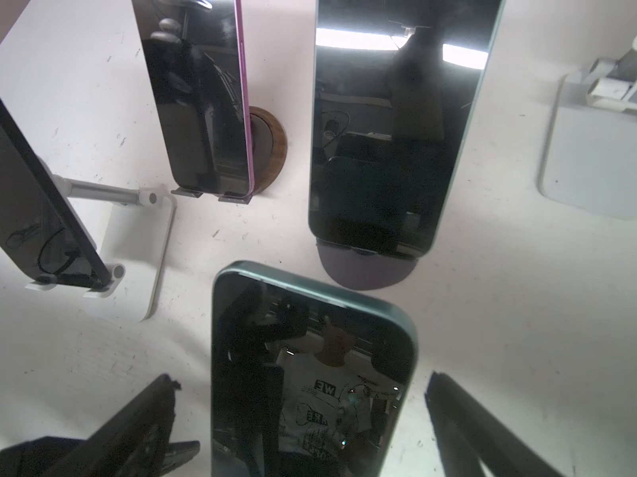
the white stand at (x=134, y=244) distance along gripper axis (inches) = 6.3
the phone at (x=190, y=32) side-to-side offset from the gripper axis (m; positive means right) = -0.072
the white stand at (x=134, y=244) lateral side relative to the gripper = left
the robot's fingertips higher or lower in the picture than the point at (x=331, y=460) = higher
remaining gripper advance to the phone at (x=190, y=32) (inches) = 5.5
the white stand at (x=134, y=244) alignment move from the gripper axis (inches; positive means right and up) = [-6.4, -1.3]
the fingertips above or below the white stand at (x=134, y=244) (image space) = below
